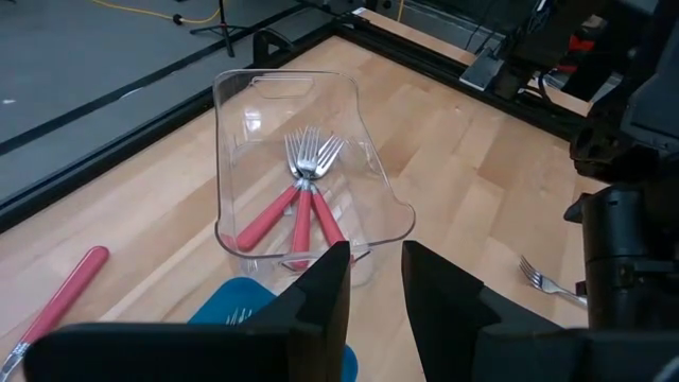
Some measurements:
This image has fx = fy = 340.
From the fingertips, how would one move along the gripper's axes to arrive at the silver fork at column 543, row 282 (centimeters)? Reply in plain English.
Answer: 22.7 cm to the right, 18.1 cm down and 24.8 cm forward to reach the silver fork at column 543, row 282.
